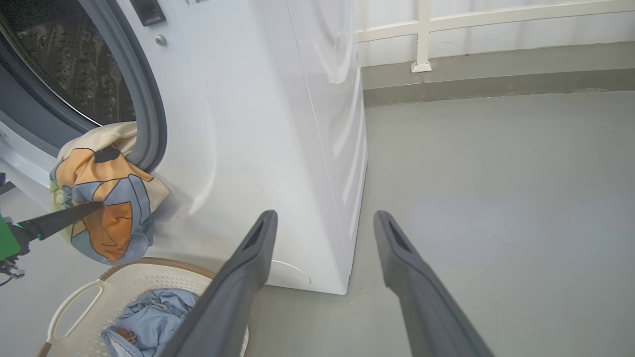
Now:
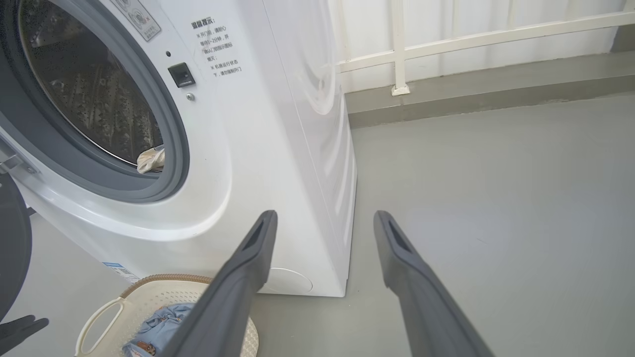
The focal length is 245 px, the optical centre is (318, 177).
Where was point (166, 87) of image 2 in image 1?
[132, 29]
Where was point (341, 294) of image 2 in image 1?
[342, 292]
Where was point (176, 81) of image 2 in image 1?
[141, 17]
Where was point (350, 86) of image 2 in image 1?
[366, 60]
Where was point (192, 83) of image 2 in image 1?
[162, 20]
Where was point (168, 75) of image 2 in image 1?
[132, 10]
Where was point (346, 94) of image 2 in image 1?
[362, 68]
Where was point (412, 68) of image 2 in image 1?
[436, 43]
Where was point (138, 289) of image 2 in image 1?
[119, 271]
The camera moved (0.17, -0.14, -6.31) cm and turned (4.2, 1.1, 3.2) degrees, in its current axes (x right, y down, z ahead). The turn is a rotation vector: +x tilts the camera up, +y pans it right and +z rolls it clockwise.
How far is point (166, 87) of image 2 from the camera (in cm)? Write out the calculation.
Match in image 1: (132, 29)
Lens distortion: too large to triangulate
Depth ≈ 25.4 cm
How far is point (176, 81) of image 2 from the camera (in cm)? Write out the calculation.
Match in image 1: (141, 17)
Lens distortion: too large to triangulate
Depth ≈ 24.5 cm
